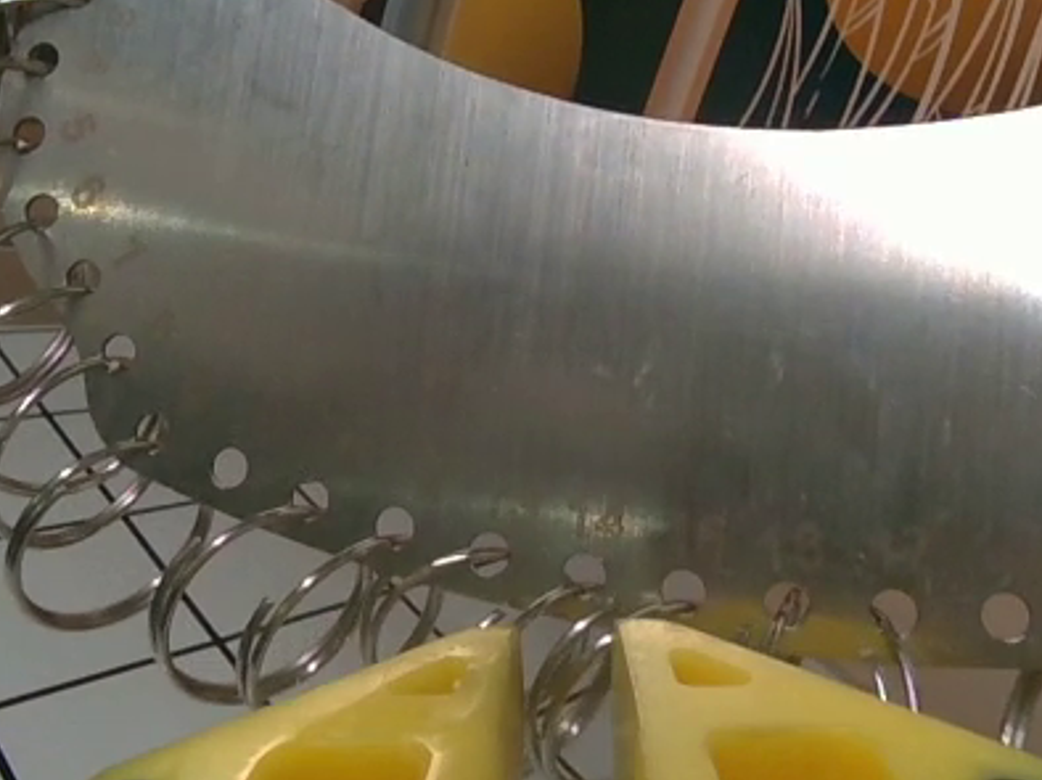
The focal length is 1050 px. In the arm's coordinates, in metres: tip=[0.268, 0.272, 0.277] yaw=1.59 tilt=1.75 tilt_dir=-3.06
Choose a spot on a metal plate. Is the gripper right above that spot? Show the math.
Metal plate: pixel (651, 347)
Spot straight below the gripper: below the image
Gap right in the image: about 0.000 m
Gap up in the image: about 0.025 m
Image right, in the arm's axes = (cos(yaw), sin(yaw)) = (cos(1.59), sin(1.59)) = (-0.019, 1.000)
Image up, in the arm's axes = (-sin(yaw), cos(yaw)) = (-1.000, -0.019)
Move = gap right * image right + gap up * image up = 0.000 * (-0.019, 1.000) + 0.025 * (-1.000, -0.019) = (-0.025, 0.000) m
New position = tip + move = (0.268, 0.272) + (-0.025, 0.000) = (0.243, 0.272) m
Length of the move = sqrt((-0.025)^2 + 0.000^2) = 0.025 m
Lined up (within 0.02 m)? 0.025 >= 0.02, so no
